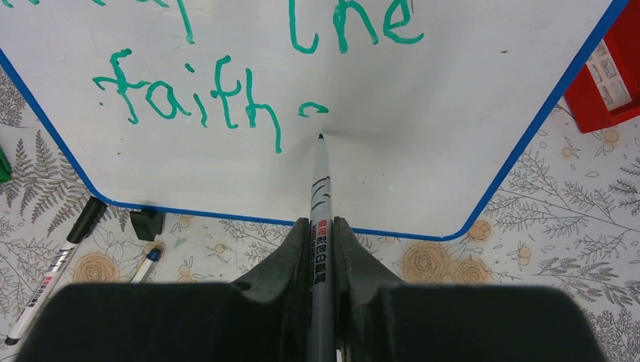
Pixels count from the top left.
Find a marker. Give the pixel, then the depth in millimetres. If it isn't there, say none.
=> (320, 189), 156 millimetres
